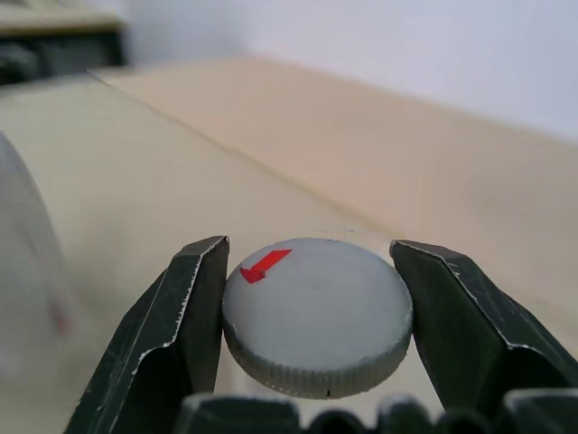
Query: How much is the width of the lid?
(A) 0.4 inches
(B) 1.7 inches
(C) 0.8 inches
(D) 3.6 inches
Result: (B) 1.7 inches
